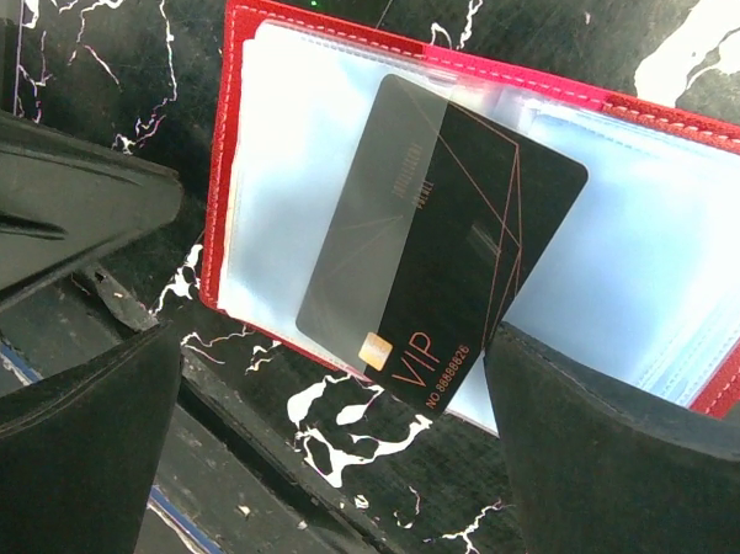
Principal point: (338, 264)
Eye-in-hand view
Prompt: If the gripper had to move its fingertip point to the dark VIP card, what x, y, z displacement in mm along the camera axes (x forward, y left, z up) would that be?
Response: -17, -32, 36

